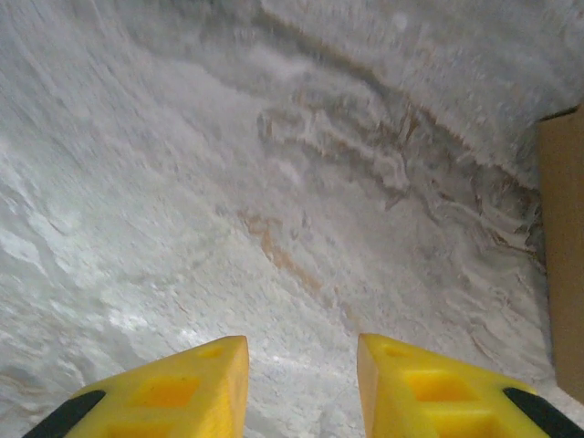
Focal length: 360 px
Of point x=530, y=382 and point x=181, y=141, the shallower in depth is point x=181, y=141.
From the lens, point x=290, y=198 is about 22.3 centimetres away.
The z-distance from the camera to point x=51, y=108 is 19.5 centimetres.
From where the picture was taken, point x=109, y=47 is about 19.6 centimetres away.
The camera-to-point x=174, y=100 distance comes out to 20.5 centimetres.
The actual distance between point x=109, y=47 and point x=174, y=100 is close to 4.4 centimetres.
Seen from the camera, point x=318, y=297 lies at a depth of 23.4 centimetres.
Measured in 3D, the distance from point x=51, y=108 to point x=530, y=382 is 37.4 centimetres.
